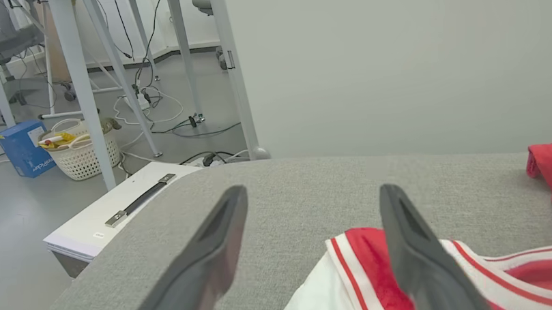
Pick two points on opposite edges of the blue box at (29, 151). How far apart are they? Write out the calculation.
Real span ≈ 21.2 cm
Endpoints: (16, 124), (41, 173)
Span in the image = sqrt((41 - 16)^2 + (173 - 124)^2) = 55 px
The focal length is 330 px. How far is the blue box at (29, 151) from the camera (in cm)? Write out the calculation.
Distance from the camera = focal length * real span / span in the image = 330 * 21.2 / 55 = 127.2 cm
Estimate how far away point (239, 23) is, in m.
0.60
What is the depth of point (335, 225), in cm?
30.7
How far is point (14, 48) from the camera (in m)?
1.88
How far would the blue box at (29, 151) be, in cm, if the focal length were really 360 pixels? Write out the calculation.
Distance from the camera = focal length * real span / span in the image = 360 * 21.2 / 55 = 138.8 cm
